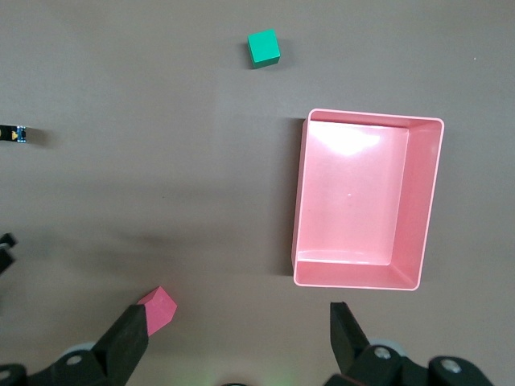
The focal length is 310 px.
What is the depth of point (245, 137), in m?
0.629
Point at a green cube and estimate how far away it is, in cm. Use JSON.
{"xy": [263, 46], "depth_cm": 55.5}
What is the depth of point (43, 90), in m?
0.602
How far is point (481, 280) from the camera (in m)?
0.695
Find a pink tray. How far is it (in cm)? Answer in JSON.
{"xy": [367, 172], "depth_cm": 65.0}
